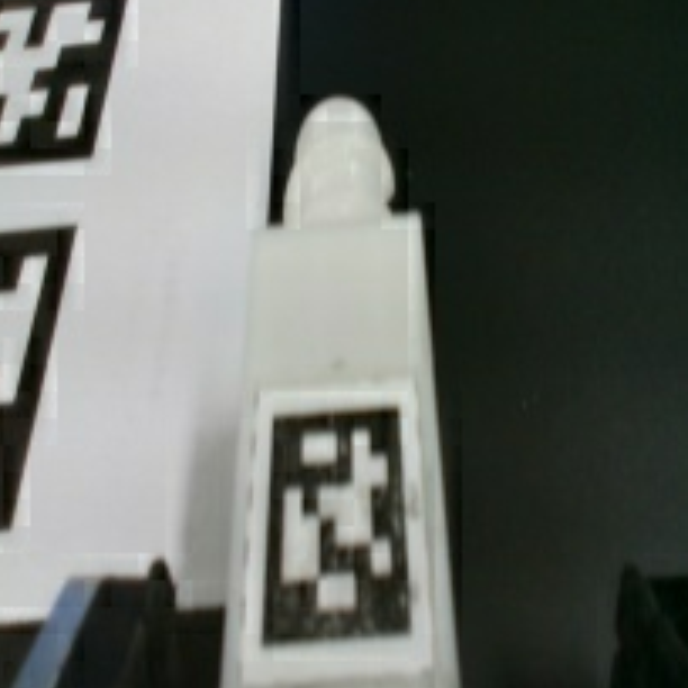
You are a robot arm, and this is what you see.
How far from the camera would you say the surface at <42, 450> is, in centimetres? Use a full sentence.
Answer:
From the viewpoint of this photo, the surface at <42, 450> is 11.8 centimetres away.
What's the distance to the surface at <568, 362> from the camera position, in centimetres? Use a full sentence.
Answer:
The z-distance from the camera to the surface at <568, 362> is 11.9 centimetres.
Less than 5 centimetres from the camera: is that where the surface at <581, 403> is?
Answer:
No.
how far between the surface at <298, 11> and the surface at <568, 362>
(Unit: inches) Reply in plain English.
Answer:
Straight-line distance, the surface at <298, 11> to the surface at <568, 362>: 4.0 inches.
